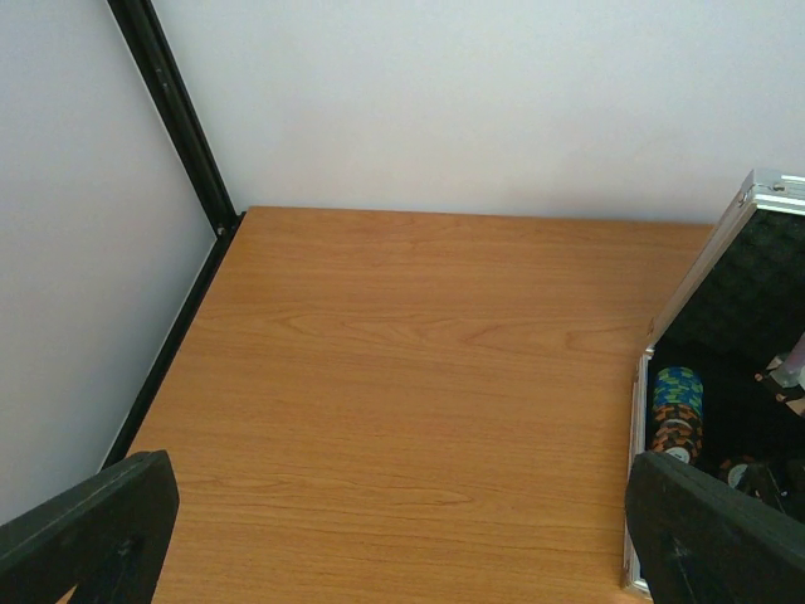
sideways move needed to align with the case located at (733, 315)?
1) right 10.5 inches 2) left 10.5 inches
1
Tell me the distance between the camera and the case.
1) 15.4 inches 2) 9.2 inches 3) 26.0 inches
1
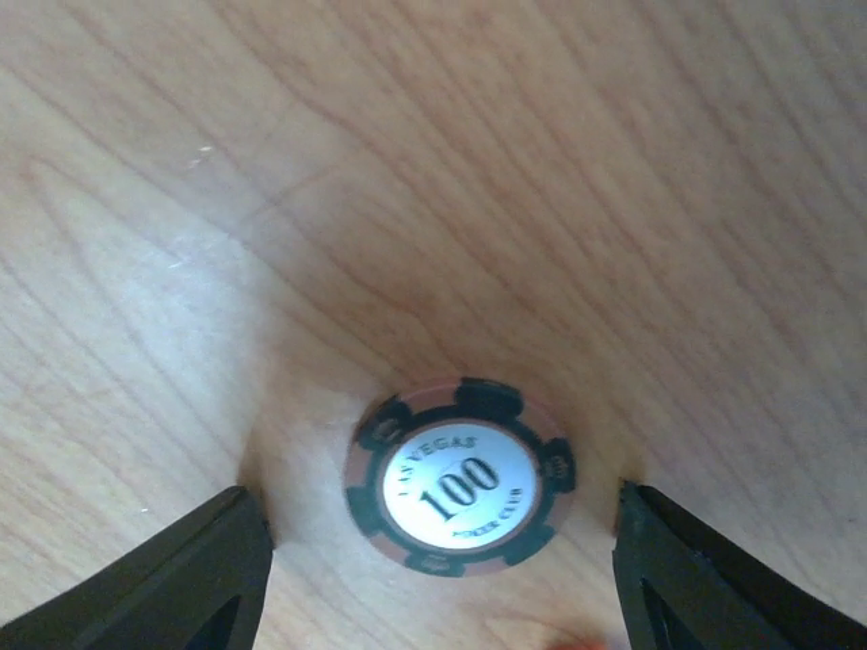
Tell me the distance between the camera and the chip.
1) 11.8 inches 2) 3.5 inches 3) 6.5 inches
2
